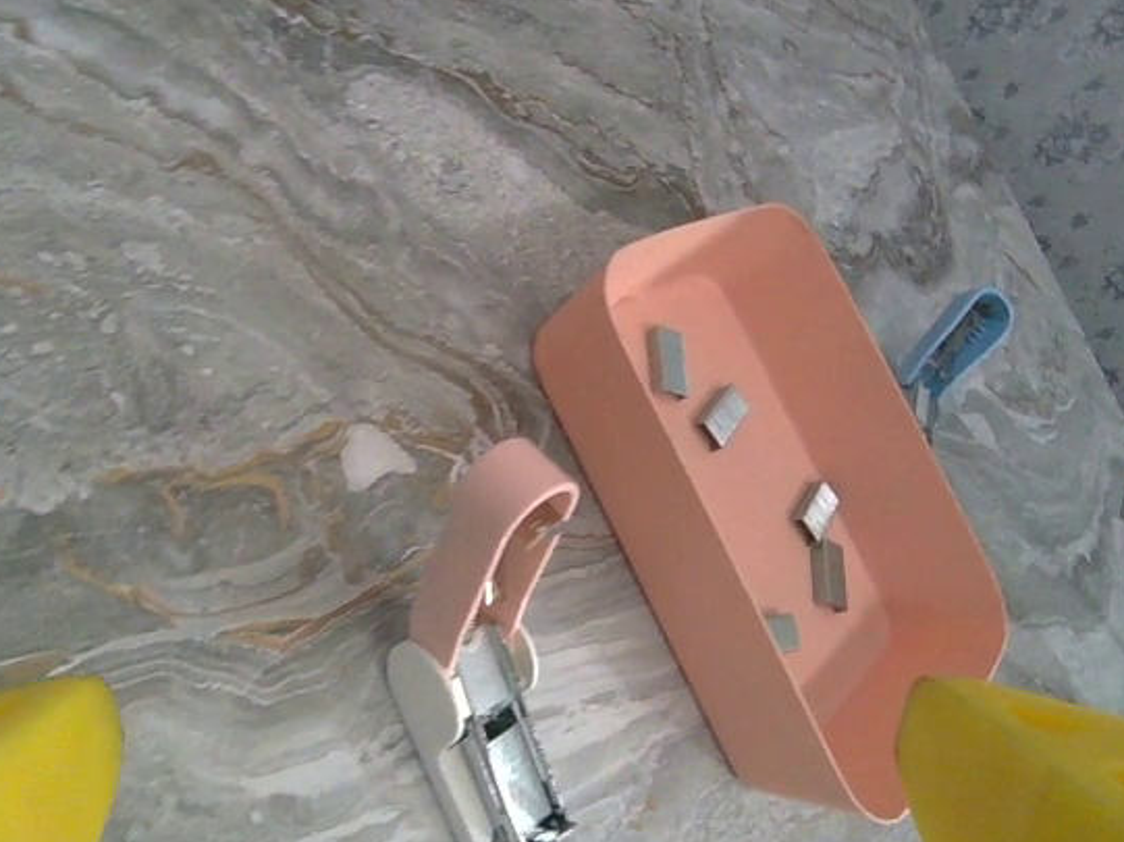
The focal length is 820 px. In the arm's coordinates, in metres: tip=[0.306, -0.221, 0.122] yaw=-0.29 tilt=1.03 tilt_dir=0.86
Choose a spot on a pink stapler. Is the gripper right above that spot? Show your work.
Pink stapler: pixel (466, 664)
Spot straight below the gripper: (227, 761)
Offset right in the picture ≈ 0.046 m
Offset up in the picture ≈ 0.022 m
Picture right, in the arm's axes = (cos(yaw), sin(yaw)) = (cos(-0.29), sin(-0.29)) = (0.958, -0.286)
Picture up, in the arm's axes = (-sin(yaw), cos(yaw)) = (0.286, 0.958)
Move = offset right × picture right + offset up × picture up = 0.046 × (0.958, -0.286) + 0.022 × (0.286, 0.958) = (0.050, 0.008) m
Target = tip + move = (0.306, -0.221) + (0.050, 0.008) = (0.356, -0.213) m
Length of the move = √(0.050² + 0.008²) = 0.051 m
Lined up (within 0.02 m)? 0.051 ≥ 0.02, so no
